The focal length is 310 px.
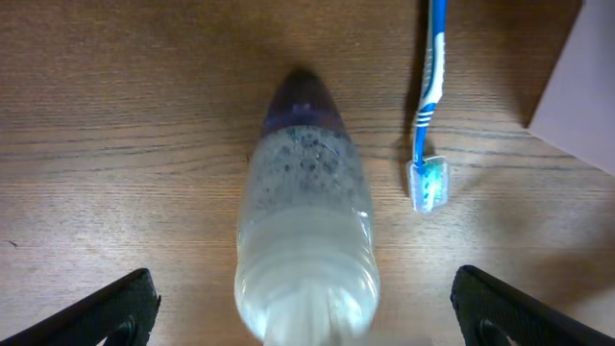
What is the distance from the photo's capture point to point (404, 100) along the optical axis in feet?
0.616

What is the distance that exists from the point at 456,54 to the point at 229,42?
12.9cm

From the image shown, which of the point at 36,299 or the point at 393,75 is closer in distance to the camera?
the point at 393,75

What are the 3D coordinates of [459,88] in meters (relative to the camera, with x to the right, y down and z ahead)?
(0.090, -0.051, 0.185)

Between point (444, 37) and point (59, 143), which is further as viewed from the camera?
point (59, 143)

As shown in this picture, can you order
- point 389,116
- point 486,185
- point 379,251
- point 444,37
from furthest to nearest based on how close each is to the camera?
point 379,251 → point 486,185 → point 389,116 → point 444,37

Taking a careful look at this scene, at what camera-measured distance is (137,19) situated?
6.58 inches

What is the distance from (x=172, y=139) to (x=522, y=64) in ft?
0.706

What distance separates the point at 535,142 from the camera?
0.658ft

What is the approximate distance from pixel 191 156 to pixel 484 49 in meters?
0.187

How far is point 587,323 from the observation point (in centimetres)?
27.8

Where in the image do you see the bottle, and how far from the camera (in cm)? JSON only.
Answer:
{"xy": [303, 211], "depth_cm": 8.6}

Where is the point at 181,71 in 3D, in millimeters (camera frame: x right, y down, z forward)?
(-73, -59, 179)

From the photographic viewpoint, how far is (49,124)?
7.54 inches

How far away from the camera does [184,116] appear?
0.191 metres

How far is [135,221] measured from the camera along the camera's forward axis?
0.224 m

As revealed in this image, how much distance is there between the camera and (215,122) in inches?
7.58

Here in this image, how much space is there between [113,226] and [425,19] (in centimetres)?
24.6
